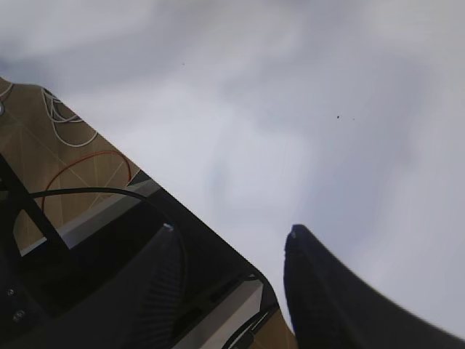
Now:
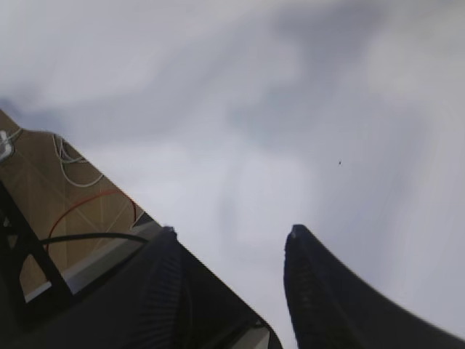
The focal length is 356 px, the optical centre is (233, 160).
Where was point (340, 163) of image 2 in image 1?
[338, 116]
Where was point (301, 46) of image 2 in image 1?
out of view
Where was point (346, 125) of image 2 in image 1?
[347, 77]
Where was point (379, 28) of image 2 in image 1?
out of view
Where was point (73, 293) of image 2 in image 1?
[70, 248]
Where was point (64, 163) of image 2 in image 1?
[56, 123]
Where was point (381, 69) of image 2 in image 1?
[385, 17]
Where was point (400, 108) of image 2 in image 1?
[403, 59]
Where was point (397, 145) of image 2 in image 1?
[397, 97]
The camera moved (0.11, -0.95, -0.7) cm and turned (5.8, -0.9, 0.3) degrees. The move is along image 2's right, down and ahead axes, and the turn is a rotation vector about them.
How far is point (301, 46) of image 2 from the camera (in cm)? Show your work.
Match in image 1: out of view, so can't triangulate
Depth ≈ 36.2 cm
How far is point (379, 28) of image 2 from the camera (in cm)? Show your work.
Match in image 1: out of view, so can't triangulate
Depth ≈ 34.4 cm
